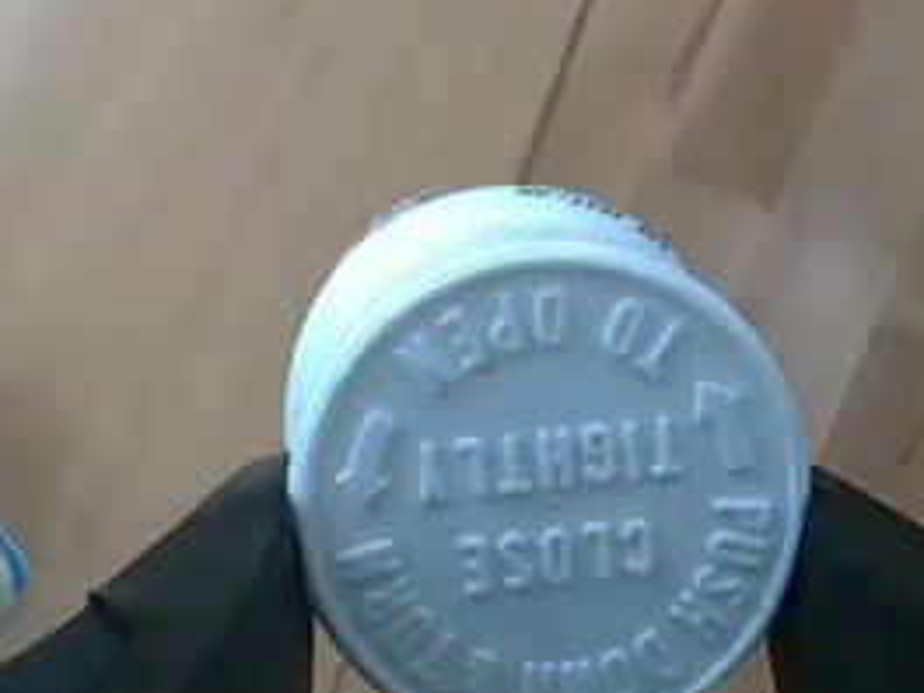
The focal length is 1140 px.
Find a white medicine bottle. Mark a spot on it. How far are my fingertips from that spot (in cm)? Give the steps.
Where the fingertips would meet: at (561, 518), depth: about 11.0 cm
White medicine bottle: at (547, 512), depth: about 9.1 cm
Ahead = object depth - fingertip depth = 9.1 - 11.0 = -1.9 cm
Right of the fingertips: about -0.3 cm
Down from the fingertips: about -0.4 cm
Distance = sqrt(ahead^2 + right^2 + down^2) = sqrt((-1.9)^2 + (-0.3)^2 + (-0.4)^2) = 2.0 cm
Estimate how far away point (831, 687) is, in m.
0.086
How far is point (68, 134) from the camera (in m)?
0.272
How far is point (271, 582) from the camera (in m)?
0.080
